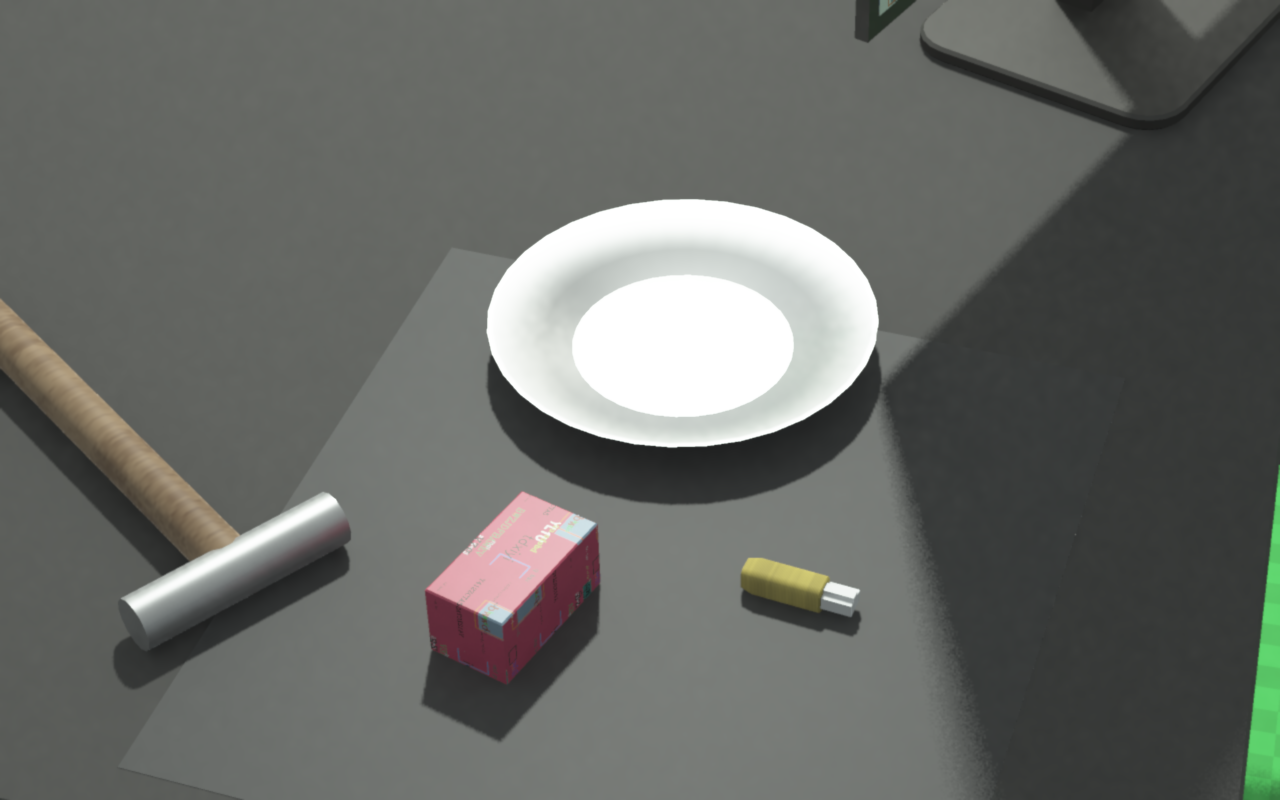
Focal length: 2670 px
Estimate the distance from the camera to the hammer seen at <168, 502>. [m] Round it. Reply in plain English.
From where the picture was taken, the hammer seen at <168, 502> is about 1.3 metres away.

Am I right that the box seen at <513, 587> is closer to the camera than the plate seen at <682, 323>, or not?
Yes.

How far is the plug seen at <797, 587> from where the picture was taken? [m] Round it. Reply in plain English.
By my estimate, the plug seen at <797, 587> is 1.2 metres from the camera.

